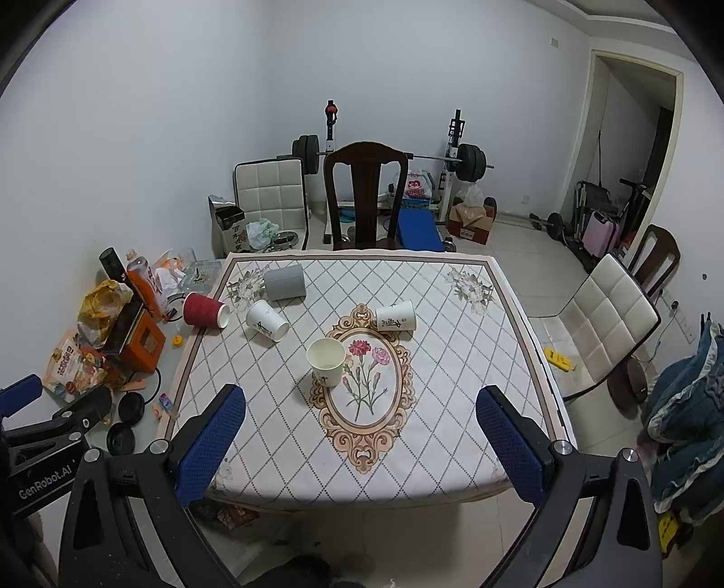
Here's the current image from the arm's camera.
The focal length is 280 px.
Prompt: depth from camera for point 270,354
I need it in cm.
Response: 62.0

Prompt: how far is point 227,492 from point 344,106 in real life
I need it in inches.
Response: 100.4

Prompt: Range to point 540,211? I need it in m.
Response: 2.634

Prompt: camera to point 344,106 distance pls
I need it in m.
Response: 1.917

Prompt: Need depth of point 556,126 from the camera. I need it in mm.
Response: 1872

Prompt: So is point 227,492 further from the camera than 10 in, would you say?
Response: Yes.

